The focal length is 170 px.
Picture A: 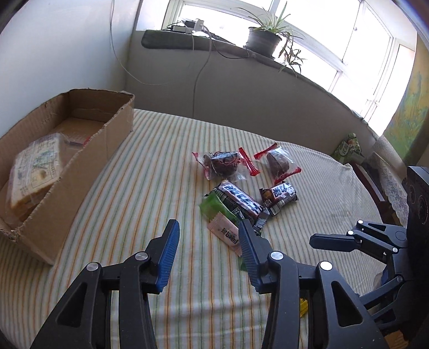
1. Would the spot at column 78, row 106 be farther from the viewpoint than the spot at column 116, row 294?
yes
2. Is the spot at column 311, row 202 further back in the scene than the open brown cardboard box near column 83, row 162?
yes
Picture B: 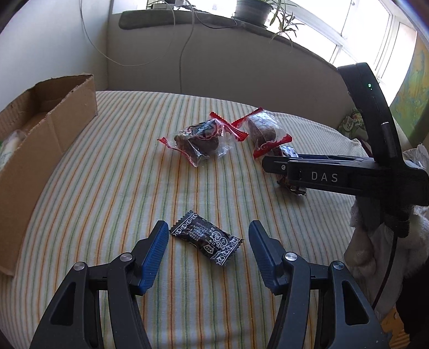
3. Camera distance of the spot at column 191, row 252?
11.6 cm
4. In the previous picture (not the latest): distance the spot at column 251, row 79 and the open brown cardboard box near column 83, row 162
64.5 cm
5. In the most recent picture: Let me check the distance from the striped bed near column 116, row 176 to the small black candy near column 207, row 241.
10.4 cm
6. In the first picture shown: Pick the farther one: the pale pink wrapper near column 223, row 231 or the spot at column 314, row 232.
the spot at column 314, row 232
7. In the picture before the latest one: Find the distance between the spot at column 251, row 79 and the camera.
58.6 cm
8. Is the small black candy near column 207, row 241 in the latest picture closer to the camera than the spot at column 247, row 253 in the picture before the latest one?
no
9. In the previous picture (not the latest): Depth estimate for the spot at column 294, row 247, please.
18.5 cm
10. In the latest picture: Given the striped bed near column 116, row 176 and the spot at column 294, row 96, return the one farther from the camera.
the spot at column 294, row 96
